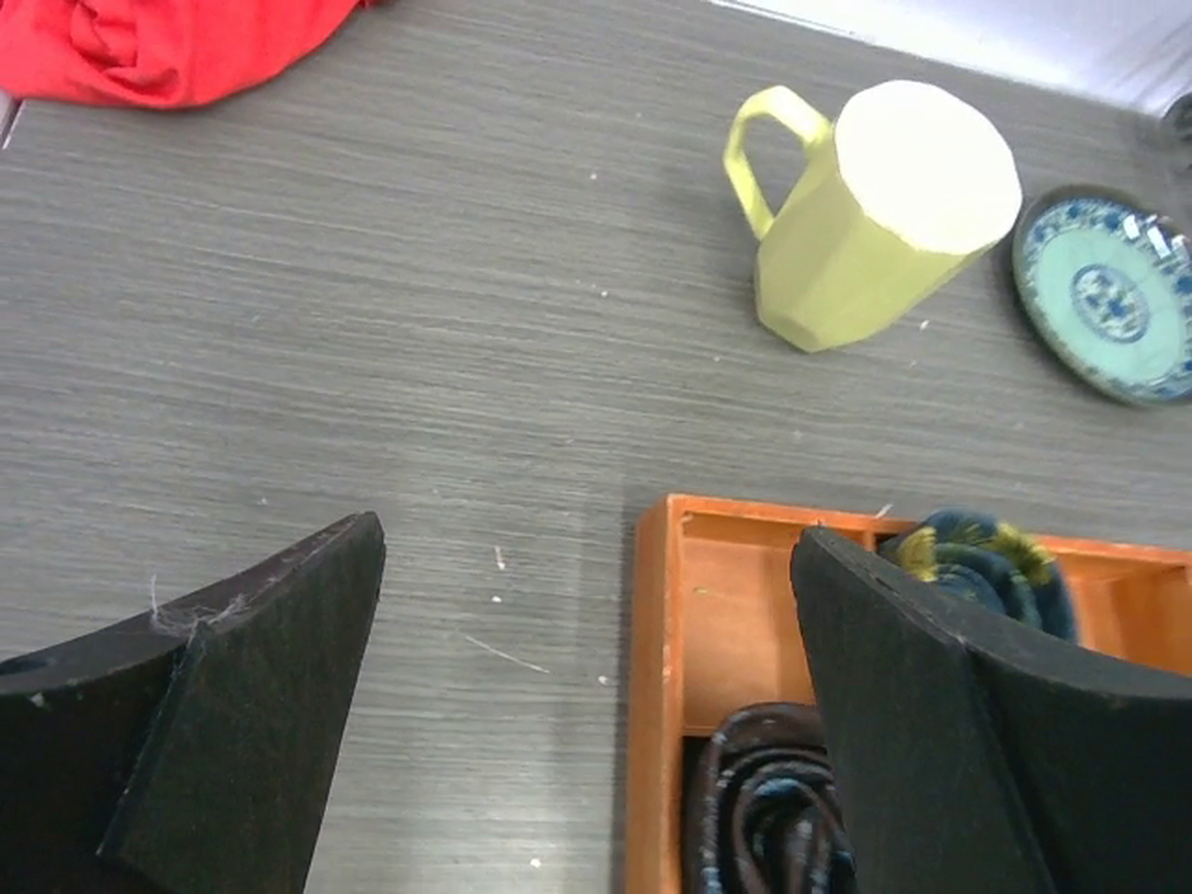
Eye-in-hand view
What distance separates the plate located at 1103,265 from the mug located at 907,190?
A) 79 mm B) 117 mm C) 174 mm D) 258 mm
D

Could you tell me whether the mug located at 907,190 would fit into a gap 200 mm wide?
A) No B) Yes
B

depth from camera for the mug located at 907,190
A) 620 mm B) 283 mm
B

What's farther from the viewpoint: the orange-brown wooden compartment tray located at 717,643 or the plate located at 1103,265?
A) the orange-brown wooden compartment tray B) the plate
B

